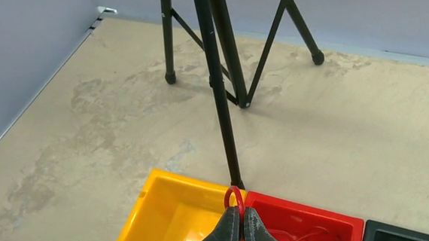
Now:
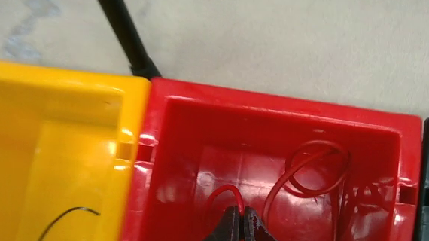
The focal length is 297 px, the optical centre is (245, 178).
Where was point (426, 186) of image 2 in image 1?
out of view
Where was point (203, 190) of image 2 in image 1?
out of view
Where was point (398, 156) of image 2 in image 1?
[351, 235]
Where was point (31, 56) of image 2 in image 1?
[178, 171]
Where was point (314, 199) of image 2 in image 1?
out of view
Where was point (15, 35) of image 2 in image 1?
[172, 160]
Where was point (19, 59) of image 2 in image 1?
[171, 171]
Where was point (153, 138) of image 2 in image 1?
hidden
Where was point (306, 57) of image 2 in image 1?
[322, 186]
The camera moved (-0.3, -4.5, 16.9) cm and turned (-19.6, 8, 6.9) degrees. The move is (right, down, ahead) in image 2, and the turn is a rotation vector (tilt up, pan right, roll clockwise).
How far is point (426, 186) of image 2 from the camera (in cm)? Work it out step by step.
In image 1: out of view, so can't triangulate
Depth ~ 11.9 cm
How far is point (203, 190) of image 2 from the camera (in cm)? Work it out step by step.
In image 1: out of view, so can't triangulate
Depth ~ 19.8 cm
